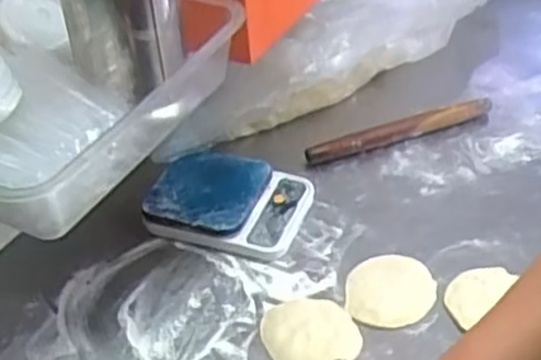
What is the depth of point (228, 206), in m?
0.89
